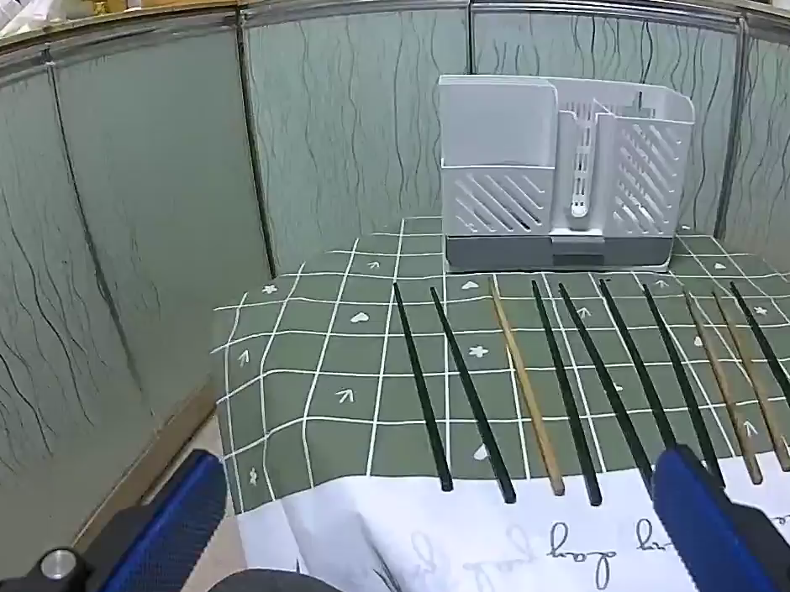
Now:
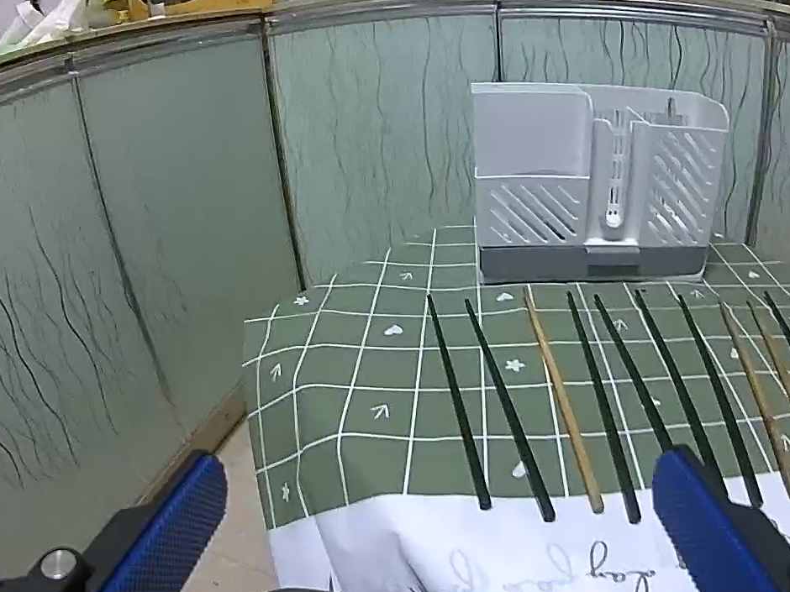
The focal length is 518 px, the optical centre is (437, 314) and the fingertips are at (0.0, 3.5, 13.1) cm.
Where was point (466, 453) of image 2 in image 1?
[429, 436]
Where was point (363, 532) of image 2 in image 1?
[327, 514]
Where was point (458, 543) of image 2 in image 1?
[420, 524]
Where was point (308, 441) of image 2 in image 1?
[274, 425]
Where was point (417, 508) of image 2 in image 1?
[380, 489]
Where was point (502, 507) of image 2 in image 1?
[464, 489]
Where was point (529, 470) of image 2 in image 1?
[491, 453]
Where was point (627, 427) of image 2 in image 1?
[589, 412]
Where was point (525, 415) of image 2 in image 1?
[488, 399]
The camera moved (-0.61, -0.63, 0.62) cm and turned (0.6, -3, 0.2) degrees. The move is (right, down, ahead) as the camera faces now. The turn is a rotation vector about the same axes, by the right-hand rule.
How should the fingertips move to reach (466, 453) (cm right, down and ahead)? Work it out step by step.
Match in image 1: (429, 436)
Lens distortion: too large to triangulate
Estimated depth ≈ 32.4 cm
Right of the camera ≈ 1.9 cm
Down from the camera ≈ 9.0 cm
Offset = (right, down, depth) − fingertips = (1.9, 9.0, 32.4) − (0.0, 3.5, 13.1) = (1.9, 5.5, 19.3) cm
Between the fingers? no
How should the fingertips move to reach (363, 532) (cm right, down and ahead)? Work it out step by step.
Match in image 1: (327, 514)
Lens distortion: too large to triangulate
Estimated depth ≈ 29.6 cm
Right of the camera ≈ -4.6 cm
Down from the camera ≈ 13.5 cm
Offset = (right, down, depth) − fingertips = (-4.6, 13.5, 29.6) − (0.0, 3.5, 13.1) = (-4.6, 10.0, 16.5) cm
Between the fingers? no
